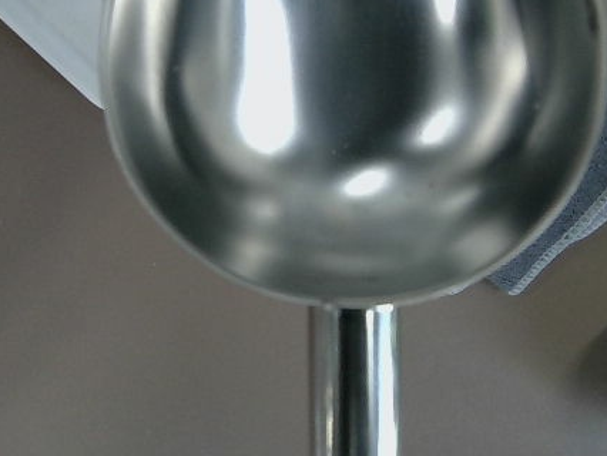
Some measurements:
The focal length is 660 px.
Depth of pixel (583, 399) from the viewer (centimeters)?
Somewhere near 38.6 cm.
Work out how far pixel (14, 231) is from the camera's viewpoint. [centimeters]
I'd estimate 32.2 cm.
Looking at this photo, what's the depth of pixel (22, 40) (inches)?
Somewhere near 11.5 in.
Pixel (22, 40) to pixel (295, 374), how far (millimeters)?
I'd say 217 mm.
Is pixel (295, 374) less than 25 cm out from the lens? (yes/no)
No
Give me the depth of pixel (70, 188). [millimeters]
Its depth is about 318 mm.
